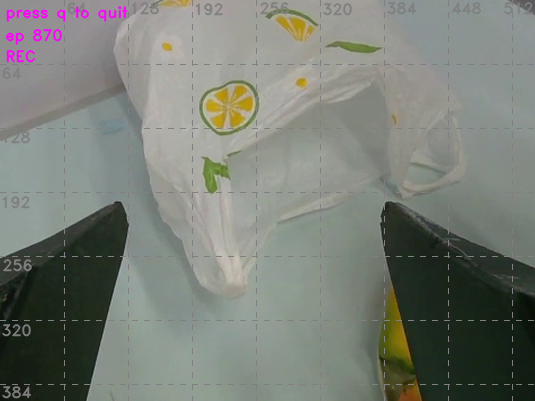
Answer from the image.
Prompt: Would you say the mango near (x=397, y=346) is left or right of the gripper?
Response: Should be right.

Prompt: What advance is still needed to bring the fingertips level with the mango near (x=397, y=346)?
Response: About 3.4 cm along the axis.

